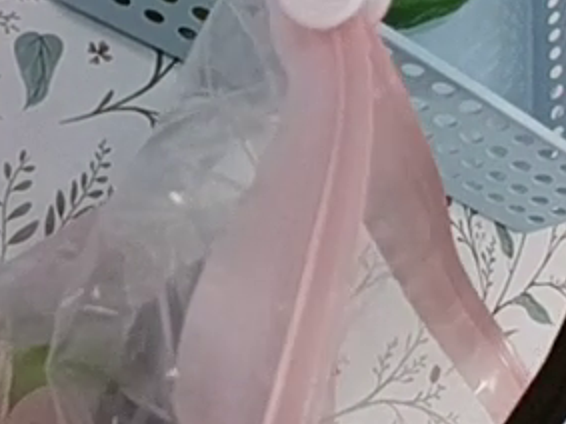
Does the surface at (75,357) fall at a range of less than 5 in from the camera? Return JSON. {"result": false}
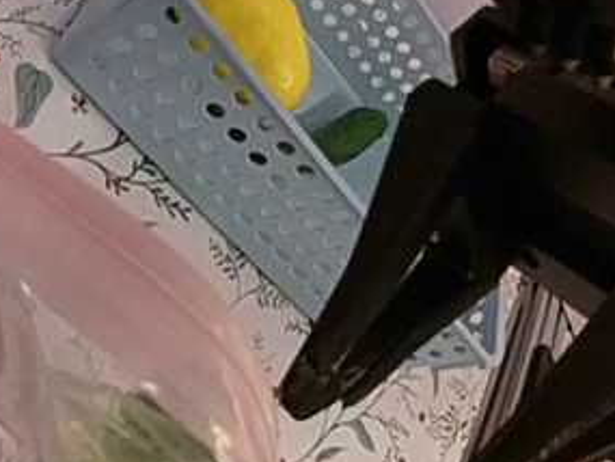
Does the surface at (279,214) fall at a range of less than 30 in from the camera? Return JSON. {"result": true}
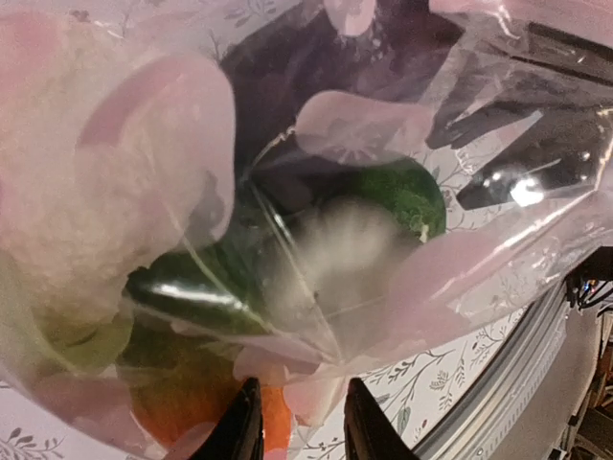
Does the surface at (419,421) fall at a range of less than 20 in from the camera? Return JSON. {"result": true}
